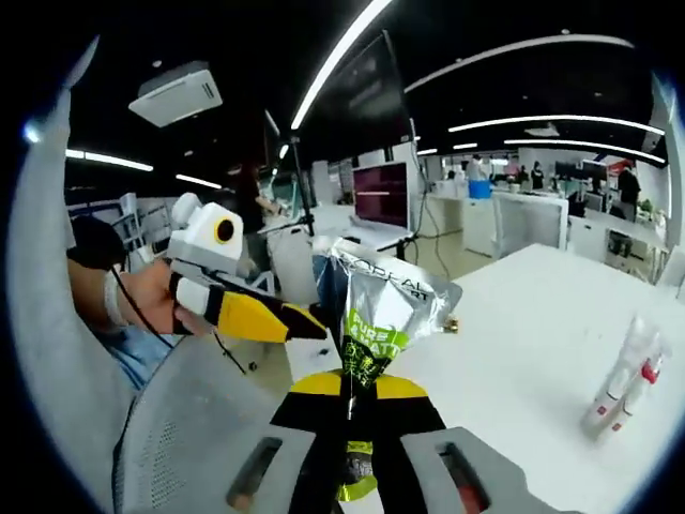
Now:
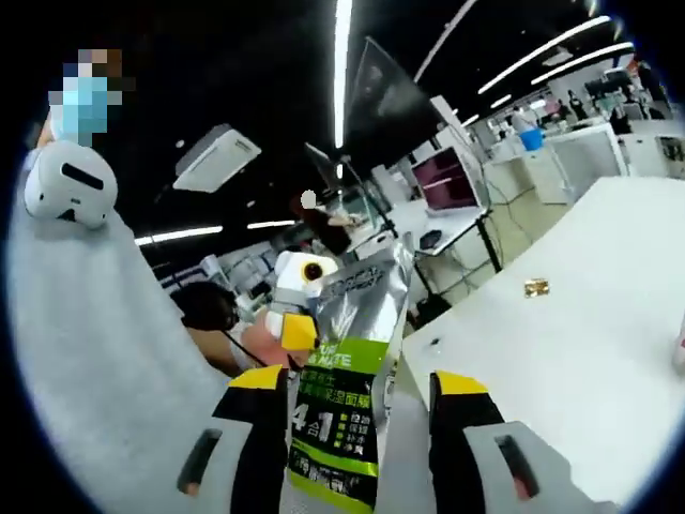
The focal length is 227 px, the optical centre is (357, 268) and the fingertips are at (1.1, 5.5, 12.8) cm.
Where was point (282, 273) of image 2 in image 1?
[193, 226]
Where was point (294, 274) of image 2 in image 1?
[207, 229]
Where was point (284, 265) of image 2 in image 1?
[198, 217]
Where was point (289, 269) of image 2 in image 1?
[203, 222]
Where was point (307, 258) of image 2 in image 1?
[225, 214]
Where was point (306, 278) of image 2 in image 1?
[217, 238]
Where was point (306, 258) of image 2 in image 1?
[224, 214]
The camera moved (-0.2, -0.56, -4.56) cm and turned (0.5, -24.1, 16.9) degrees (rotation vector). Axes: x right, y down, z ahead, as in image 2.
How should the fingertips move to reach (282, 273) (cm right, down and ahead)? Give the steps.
In image 1: (193, 226)
Lens distortion: too large to triangulate
Estimated depth ≈ 25.4 cm
Right of the camera ≈ -8.7 cm
Down from the camera ≈ 0.6 cm
From the fingertips = (right, down, depth) - fingertips = (-8.7, 0.6, 25.4) - (1.1, 5.5, 12.8) = (-9.8, -4.9, 12.6) cm
Would closing now pinch that exact spot? no
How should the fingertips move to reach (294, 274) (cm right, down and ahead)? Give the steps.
In image 1: (207, 229)
Lens distortion: too large to triangulate
Estimated depth ≈ 25.1 cm
Right of the camera = (x - centre x) · depth / focal length = (294 - 357) · 25.1 / 227 = -7.0 cm
Down from the camera = (y - centre y) · depth / focal length = (274 - 268) · 25.1 / 227 = 0.7 cm
From the fingertips = (right, down, depth) - fingertips = (-7.0, 0.7, 25.1) - (1.1, 5.5, 12.8) = (-8.1, -4.8, 12.3) cm
Would closing now pinch that exact spot? no
